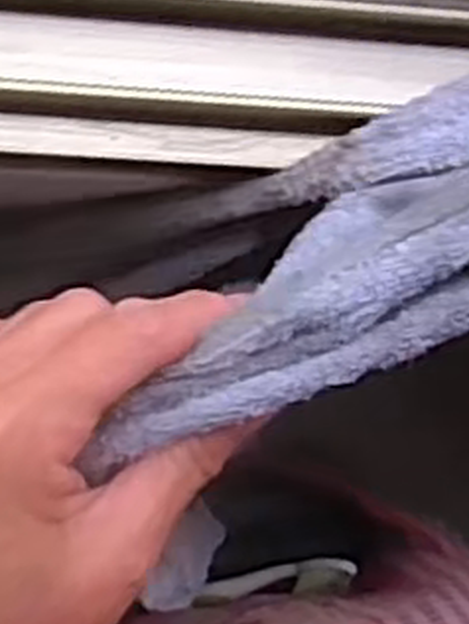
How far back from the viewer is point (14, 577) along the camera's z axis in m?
0.288

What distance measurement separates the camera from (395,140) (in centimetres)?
33.9

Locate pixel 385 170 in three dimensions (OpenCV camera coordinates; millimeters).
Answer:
(42, -39, 335)

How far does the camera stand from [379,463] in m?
1.397

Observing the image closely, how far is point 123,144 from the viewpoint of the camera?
1.146 ft

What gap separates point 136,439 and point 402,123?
0.379ft

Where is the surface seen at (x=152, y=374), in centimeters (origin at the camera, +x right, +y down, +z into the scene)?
(-2.0, 1.6, 30.5)

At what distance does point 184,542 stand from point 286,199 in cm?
24.8

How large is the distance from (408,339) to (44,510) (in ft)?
0.336

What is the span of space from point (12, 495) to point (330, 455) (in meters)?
1.124

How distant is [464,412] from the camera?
1.392m

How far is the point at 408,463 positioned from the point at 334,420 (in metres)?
0.101

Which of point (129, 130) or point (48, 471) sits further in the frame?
point (129, 130)

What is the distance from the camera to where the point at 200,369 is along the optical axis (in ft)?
1.013

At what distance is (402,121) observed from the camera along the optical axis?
0.340m

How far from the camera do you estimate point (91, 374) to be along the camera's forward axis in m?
0.292

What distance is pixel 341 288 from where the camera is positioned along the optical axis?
0.310 meters

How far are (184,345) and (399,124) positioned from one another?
9.0cm

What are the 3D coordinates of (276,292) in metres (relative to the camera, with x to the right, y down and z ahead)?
(0.011, -0.005, 0.318)
